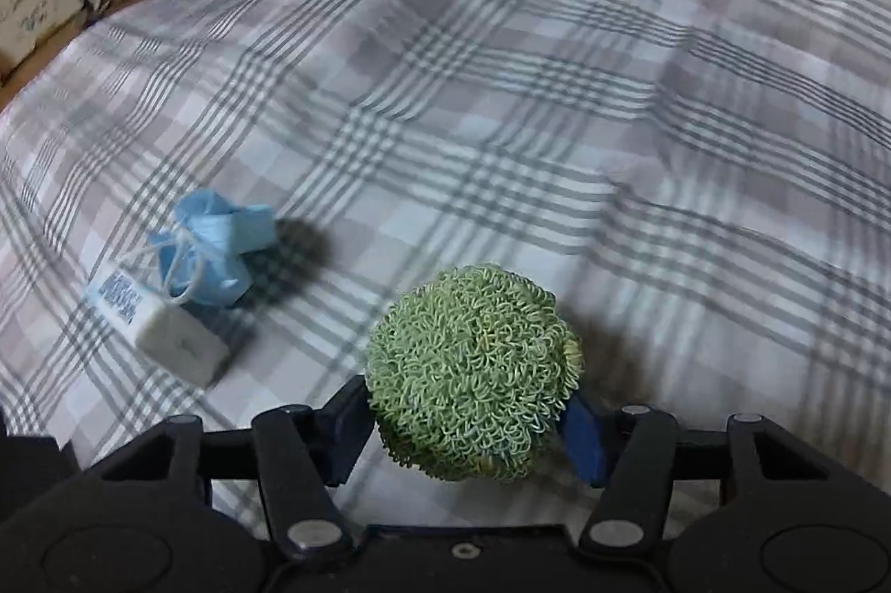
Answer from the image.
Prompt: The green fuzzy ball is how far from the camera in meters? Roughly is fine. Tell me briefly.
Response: The green fuzzy ball sits about 0.11m away.

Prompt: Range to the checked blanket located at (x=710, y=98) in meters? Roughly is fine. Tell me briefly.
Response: The depth is 0.27m.

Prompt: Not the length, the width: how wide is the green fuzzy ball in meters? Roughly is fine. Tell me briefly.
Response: Just about 0.05m.

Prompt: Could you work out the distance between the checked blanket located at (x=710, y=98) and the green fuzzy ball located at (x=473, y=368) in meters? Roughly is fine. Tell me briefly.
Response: Approximately 0.24m.

